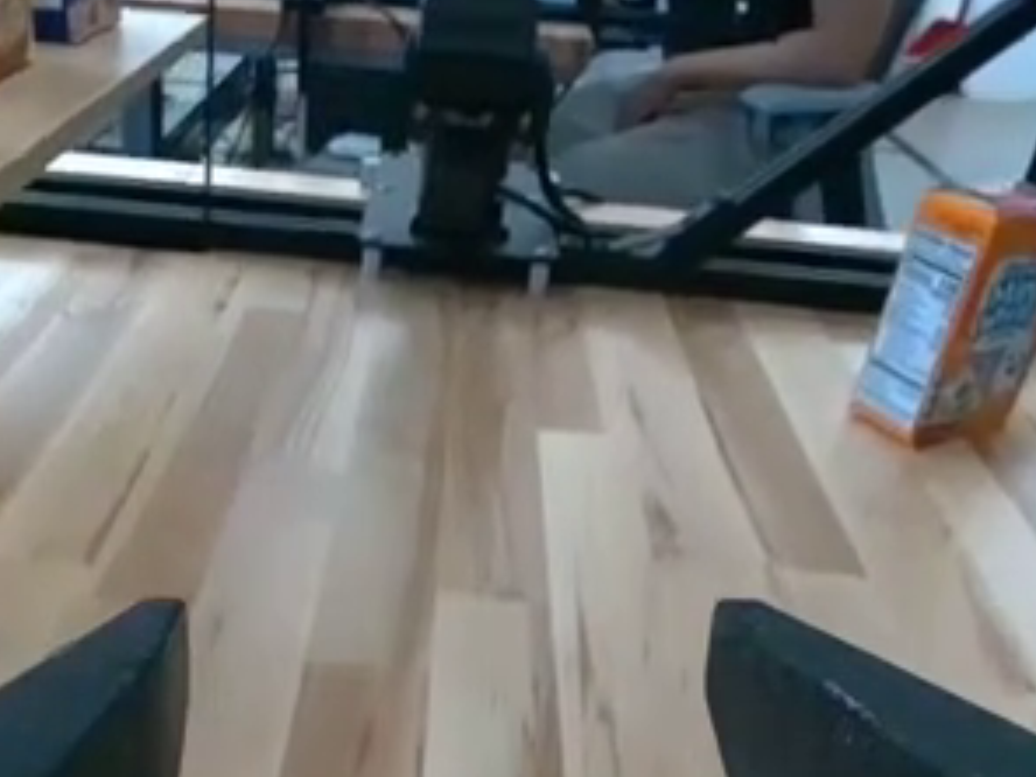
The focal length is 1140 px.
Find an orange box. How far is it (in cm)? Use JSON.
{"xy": [988, 267], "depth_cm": 52.0}
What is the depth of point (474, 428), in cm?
55.7
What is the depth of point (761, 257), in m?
0.753
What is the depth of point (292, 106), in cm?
187.7
